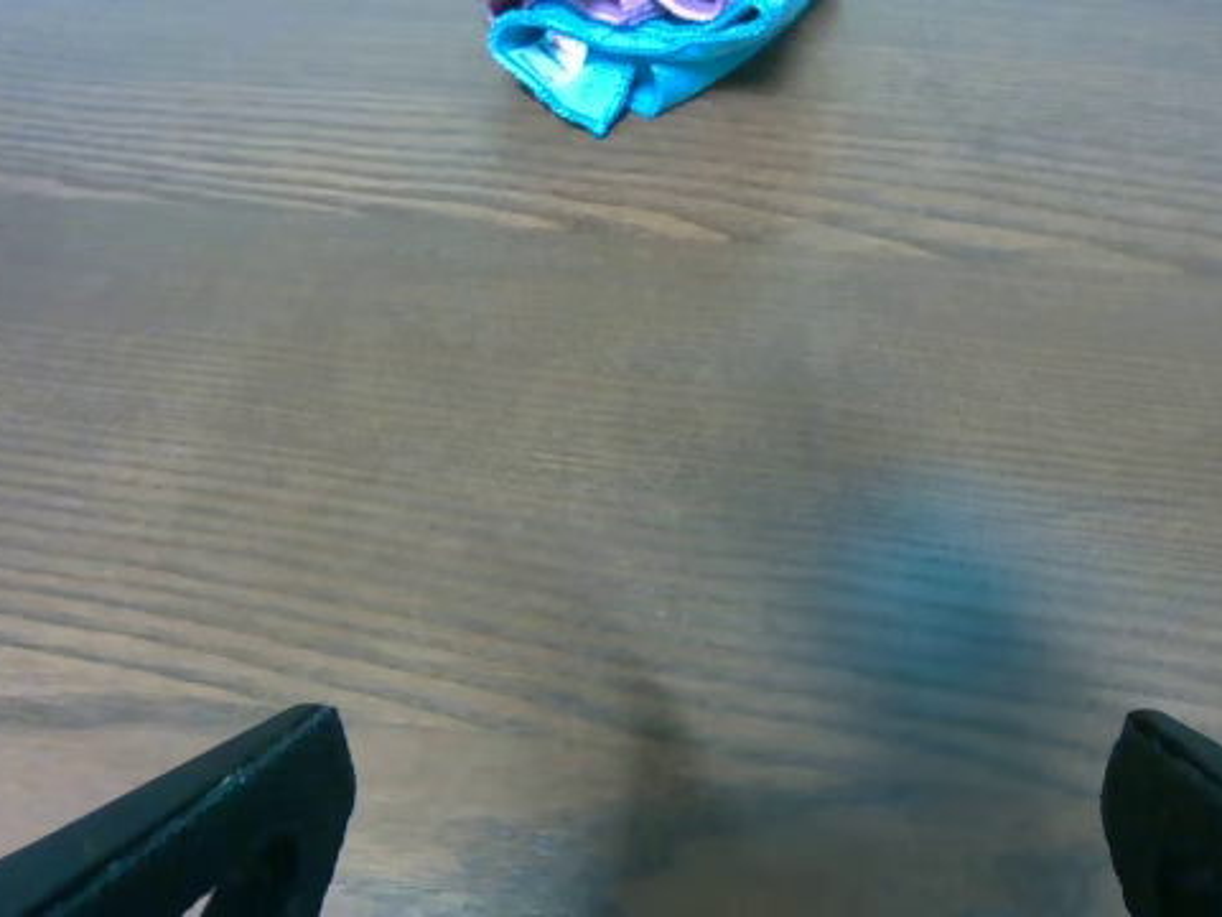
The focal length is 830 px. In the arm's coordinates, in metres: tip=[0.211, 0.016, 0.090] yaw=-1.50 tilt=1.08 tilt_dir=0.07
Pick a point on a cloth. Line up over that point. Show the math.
Cloth: pixel (594, 67)
Where the gripper would land: (714, 893)
Offset right in the picture ≈ -0.051 m
Offset up in the picture ≈ 0.288 m
Picture right, in the arm's axes = (cos(yaw), sin(yaw)) = (cos(-1.50), sin(-1.50)) = (0.071, -0.997)
Picture up, in the arm's axes = (-sin(yaw), cos(yaw)) = (0.997, 0.071)
Move = offset right · picture right + offset up · picture up = -0.051 · (0.071, -0.997) + 0.288 · (0.997, 0.071) = (0.284, 0.071) m
New position = tip + move = (0.211, 0.016) + (0.284, 0.071) = (0.495, 0.087) m
Length of the move = √(0.284² + 0.071²) = 0.293 m
Lined up to begin with (within 0.02 m)? 0.293 ≥ 0.02, so no
